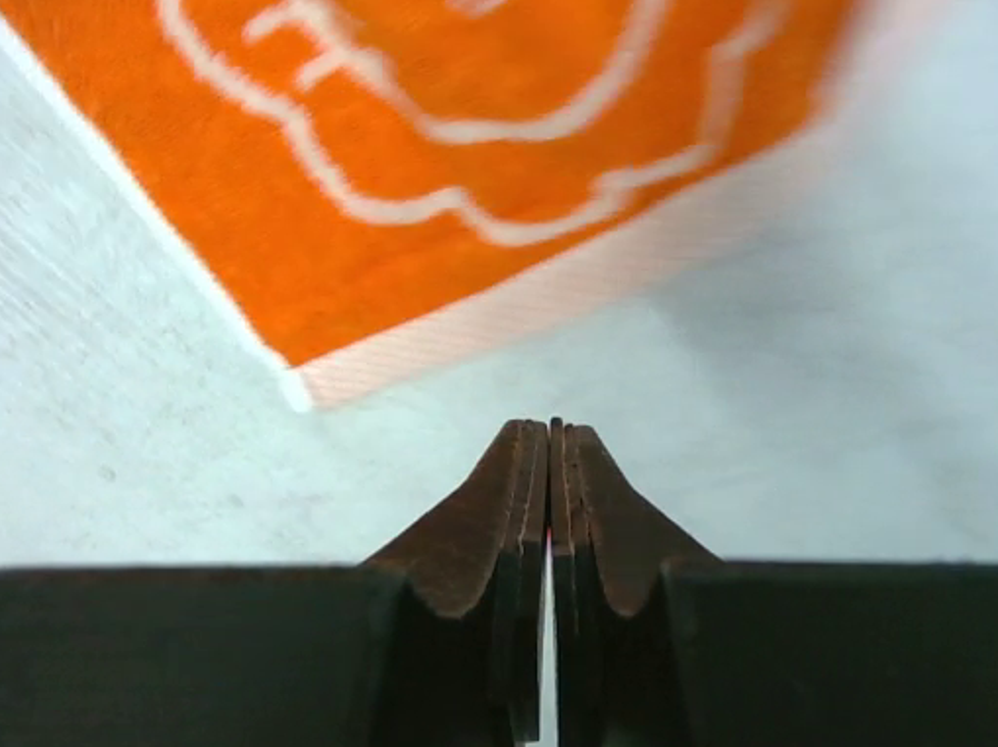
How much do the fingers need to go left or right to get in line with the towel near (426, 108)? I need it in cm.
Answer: left: 2.7 cm
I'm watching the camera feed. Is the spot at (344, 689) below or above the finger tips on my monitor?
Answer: below
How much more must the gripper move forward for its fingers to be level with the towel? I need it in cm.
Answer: 7.9 cm
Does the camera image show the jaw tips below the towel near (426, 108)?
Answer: yes
